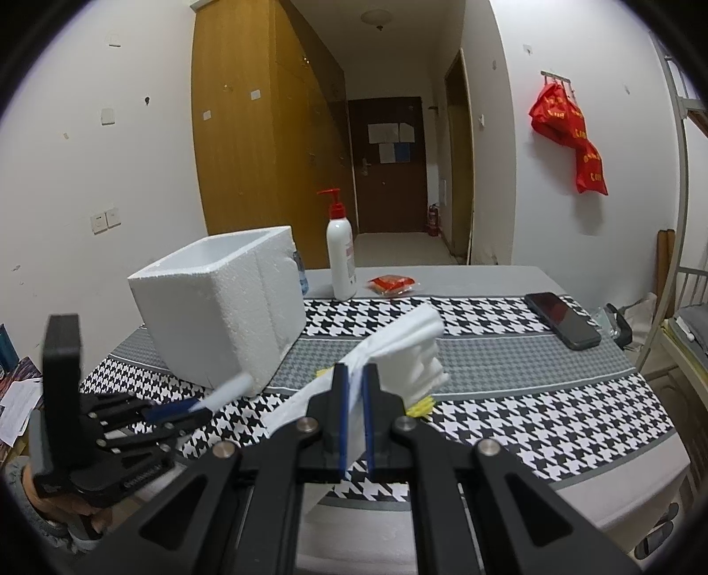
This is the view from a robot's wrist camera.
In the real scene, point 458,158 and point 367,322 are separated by 96.1 inches, point to point.
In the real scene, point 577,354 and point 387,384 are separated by 12.7 inches, point to point.
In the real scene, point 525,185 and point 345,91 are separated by 118.8 inches, point to point.
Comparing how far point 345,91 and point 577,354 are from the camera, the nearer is point 577,354.
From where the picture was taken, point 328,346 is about 14.1 inches away.
